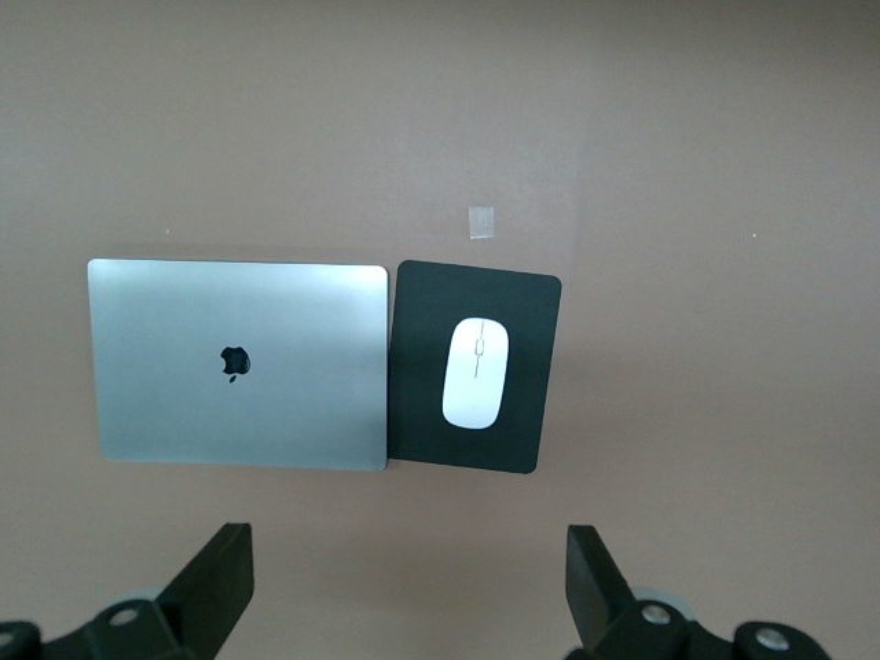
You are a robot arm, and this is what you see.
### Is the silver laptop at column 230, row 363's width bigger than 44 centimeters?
No

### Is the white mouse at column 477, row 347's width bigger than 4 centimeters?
Yes

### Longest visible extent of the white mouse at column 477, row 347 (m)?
~0.113 meters

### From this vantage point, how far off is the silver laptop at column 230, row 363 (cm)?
~53.9 centimeters

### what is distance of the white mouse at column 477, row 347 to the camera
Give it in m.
~0.536 meters

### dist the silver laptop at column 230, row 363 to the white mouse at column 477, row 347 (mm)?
~251 millimeters

